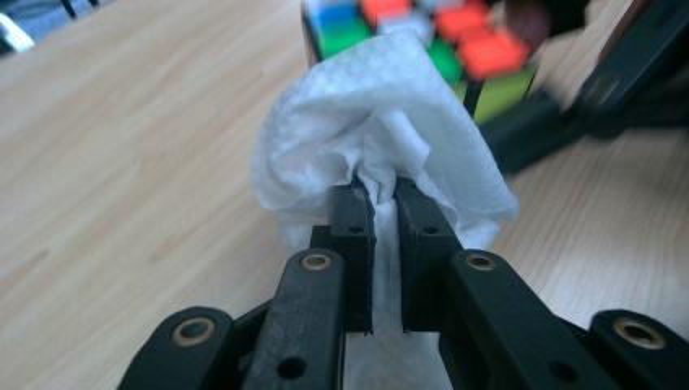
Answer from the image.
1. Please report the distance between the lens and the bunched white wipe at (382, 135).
9.5 centimeters
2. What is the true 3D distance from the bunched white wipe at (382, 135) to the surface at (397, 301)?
4.3 centimeters
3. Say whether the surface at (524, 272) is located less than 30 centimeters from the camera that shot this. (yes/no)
yes
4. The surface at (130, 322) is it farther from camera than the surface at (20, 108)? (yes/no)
no
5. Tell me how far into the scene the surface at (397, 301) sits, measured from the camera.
8.7 centimeters
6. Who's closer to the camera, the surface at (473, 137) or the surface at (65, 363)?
the surface at (473, 137)
